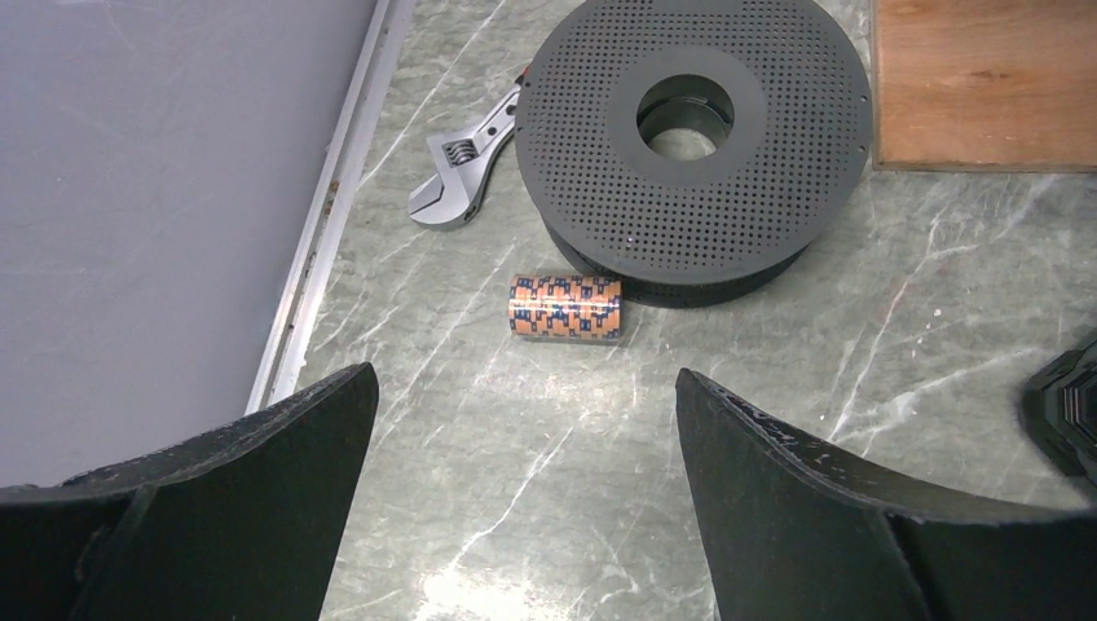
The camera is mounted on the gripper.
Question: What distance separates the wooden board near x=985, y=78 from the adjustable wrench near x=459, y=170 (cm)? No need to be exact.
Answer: Estimated: 34cm.

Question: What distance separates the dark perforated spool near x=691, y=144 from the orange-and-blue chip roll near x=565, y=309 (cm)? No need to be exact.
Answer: Estimated: 15cm.

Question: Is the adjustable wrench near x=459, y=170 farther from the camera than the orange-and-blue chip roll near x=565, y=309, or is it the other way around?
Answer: The adjustable wrench, by depth.

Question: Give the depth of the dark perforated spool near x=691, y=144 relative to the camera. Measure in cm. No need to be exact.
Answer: Approximately 38cm.

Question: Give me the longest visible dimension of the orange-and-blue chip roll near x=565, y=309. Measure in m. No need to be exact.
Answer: Roughly 0.07m.

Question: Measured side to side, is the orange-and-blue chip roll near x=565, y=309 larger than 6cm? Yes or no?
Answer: No.

